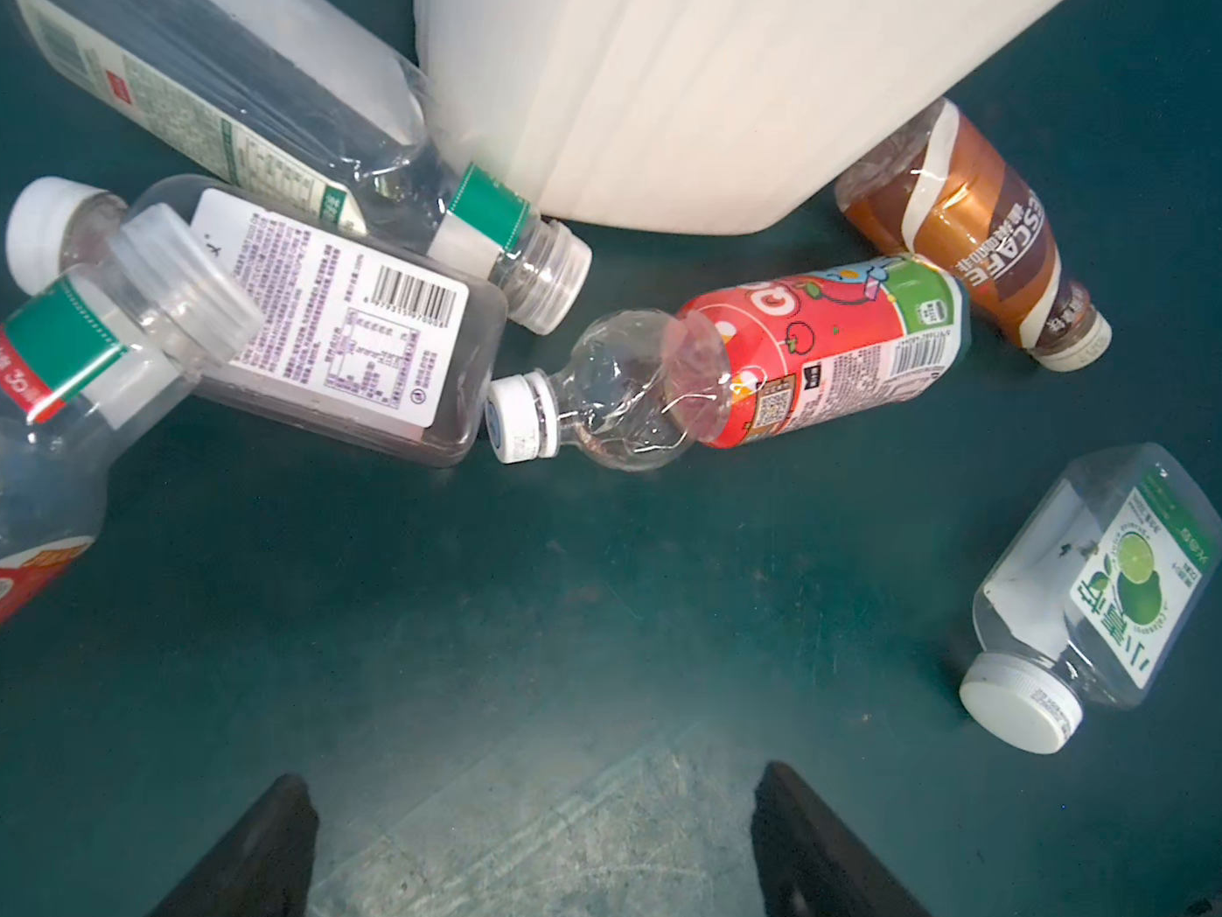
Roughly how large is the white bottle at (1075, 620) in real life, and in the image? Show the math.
True size ~ 16.0 cm
Edges: (1000, 737), (1178, 464)
Apparent size = sqrt((1178 - 1000)**2 + (737 - 464)**2) = 326 px
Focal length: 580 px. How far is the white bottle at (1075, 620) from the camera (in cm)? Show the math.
Distance from the camera = focal length * true size / apparent size = 580 * 16.0 / 326 = 28.5 cm
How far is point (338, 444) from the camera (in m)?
0.232
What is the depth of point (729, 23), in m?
0.165
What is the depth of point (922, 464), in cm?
30.5
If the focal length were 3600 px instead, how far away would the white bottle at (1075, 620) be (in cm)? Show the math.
Distance from the camera = focal length * true size / apparent size = 3600 * 16.0 / 326 = 176.7 cm
